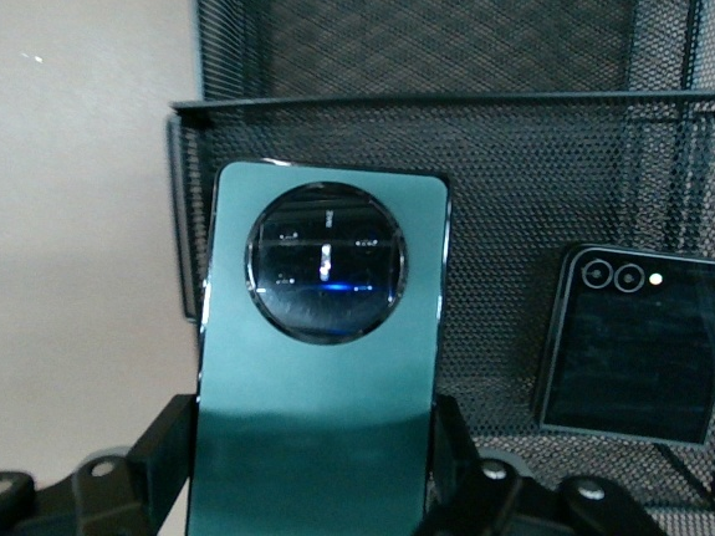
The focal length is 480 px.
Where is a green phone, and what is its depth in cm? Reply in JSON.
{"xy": [321, 361], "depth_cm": 13.7}
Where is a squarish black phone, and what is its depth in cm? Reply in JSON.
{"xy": [638, 350], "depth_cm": 20.1}
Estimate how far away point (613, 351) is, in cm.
20.2
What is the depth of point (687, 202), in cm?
25.5
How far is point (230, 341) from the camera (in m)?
0.137
